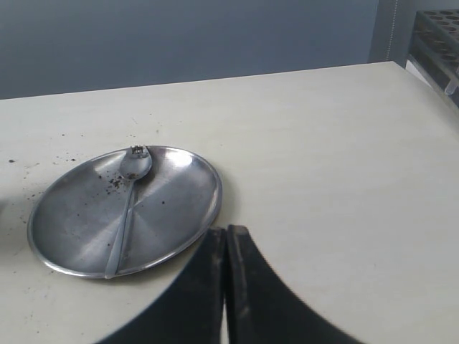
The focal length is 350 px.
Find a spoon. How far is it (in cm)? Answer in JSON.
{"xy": [125, 216], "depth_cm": 38.7}
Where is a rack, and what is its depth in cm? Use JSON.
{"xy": [437, 36], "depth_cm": 54.6}
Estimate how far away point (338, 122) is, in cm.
52.0
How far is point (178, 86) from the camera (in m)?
0.671
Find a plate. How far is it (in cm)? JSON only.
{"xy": [180, 194], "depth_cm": 40.9}
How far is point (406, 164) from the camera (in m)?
0.431
